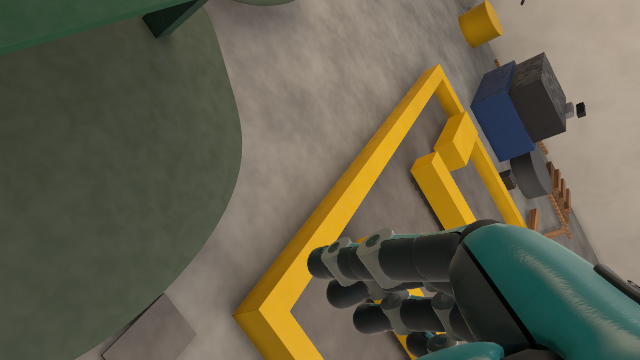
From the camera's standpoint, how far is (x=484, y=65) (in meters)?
4.765

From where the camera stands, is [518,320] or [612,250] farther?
[612,250]

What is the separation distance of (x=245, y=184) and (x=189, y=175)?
0.332 meters

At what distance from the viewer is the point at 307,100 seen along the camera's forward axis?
211.9 cm

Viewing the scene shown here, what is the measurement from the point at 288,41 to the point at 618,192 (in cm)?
487.2

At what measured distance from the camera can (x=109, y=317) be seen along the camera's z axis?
1.050 m

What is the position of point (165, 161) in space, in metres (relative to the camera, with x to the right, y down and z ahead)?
(-0.418, -0.050, 1.287)

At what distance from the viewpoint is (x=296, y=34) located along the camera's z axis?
223.2cm

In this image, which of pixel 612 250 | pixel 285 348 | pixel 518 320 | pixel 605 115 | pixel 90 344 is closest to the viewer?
pixel 518 320

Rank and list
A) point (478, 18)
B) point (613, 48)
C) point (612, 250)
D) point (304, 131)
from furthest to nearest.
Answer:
point (612, 250) > point (613, 48) > point (478, 18) > point (304, 131)

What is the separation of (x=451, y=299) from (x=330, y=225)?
162.9cm

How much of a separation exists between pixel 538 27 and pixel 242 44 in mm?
4136

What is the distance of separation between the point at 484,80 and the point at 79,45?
12.815 feet

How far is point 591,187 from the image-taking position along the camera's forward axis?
5.509 m

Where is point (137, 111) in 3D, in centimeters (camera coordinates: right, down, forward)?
(-48.6, -18.3, 126.6)

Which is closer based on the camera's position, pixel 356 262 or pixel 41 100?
pixel 356 262

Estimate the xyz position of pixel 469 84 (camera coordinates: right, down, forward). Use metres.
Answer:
(1.303, -0.832, 4.140)

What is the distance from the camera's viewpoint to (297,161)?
75.48 inches

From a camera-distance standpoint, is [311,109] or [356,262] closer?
[356,262]

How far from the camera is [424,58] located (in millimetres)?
3477

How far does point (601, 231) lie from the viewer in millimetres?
5708

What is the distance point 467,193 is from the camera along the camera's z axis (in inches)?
125.08

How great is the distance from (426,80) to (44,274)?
2.533 meters
